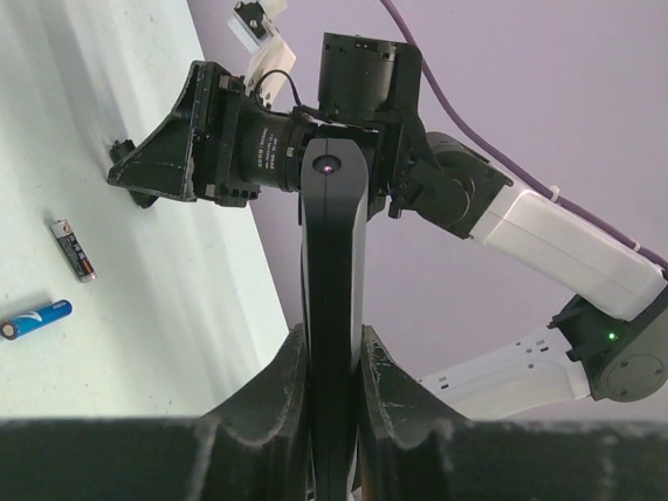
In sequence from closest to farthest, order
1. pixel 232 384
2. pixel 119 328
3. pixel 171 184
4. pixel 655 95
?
pixel 119 328 → pixel 171 184 → pixel 232 384 → pixel 655 95

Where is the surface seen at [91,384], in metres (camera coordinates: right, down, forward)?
(-0.151, 0.084, 0.284)

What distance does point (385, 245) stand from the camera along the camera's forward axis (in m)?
0.788

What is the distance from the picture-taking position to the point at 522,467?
36mm

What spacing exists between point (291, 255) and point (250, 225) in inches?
4.37

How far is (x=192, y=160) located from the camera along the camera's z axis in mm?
341

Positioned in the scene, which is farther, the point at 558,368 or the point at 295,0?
the point at 295,0

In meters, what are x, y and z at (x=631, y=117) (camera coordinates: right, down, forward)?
(0.471, -0.210, 0.713)

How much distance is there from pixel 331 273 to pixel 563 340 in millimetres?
421

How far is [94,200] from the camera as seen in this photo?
34.5 cm

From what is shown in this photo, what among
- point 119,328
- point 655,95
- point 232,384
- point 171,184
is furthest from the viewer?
point 655,95

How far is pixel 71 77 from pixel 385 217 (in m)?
0.518

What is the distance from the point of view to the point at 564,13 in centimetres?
71.1

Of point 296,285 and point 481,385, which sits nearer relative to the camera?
point 481,385

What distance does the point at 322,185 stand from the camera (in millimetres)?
82

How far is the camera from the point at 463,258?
0.773 meters

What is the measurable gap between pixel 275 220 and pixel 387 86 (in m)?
0.494

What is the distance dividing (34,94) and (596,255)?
442mm

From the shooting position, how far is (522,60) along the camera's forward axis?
2.380 feet

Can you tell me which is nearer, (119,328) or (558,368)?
(119,328)

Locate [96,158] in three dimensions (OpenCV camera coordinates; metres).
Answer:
(-0.188, -0.073, 0.365)

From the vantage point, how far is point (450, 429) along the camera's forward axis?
0.122ft

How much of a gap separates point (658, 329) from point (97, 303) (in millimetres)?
444
